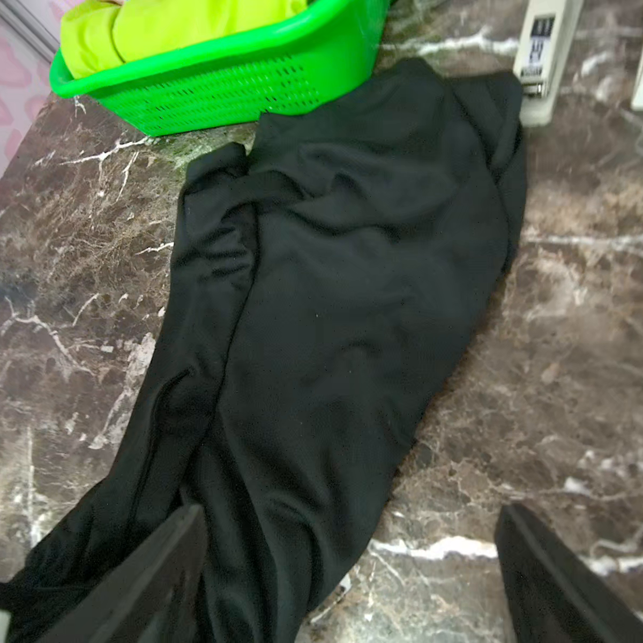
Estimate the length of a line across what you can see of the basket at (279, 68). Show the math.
Actual size: about 29.7 cm
Edges: (96, 99), (378, 42)
Size in the image = sqrt((378 - 96)^2 + (99 - 42)^2) = 288 px
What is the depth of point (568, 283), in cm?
22.0
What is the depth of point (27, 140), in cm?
59.9
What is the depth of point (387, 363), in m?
0.234
